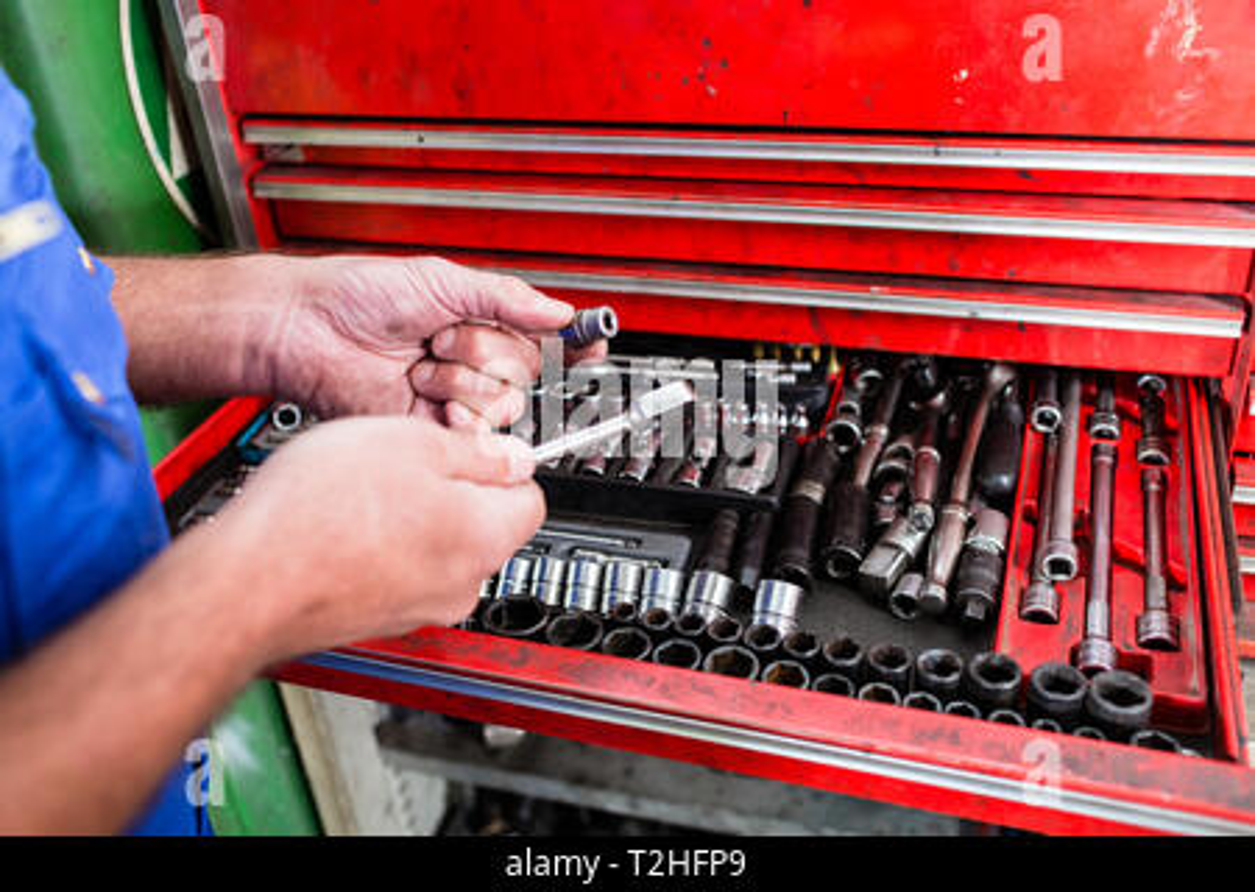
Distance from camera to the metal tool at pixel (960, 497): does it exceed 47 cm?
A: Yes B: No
A: Yes
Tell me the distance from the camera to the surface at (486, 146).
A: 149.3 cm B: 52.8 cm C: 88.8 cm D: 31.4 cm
C: 88.8 cm
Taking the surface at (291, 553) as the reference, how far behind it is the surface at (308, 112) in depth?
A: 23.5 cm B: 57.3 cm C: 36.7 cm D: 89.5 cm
C: 36.7 cm
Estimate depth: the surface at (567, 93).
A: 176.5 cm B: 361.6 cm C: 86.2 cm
C: 86.2 cm
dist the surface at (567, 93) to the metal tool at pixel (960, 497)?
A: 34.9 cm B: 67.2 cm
A: 34.9 cm
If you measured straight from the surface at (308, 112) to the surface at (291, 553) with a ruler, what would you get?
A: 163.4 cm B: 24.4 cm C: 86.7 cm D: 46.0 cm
D: 46.0 cm
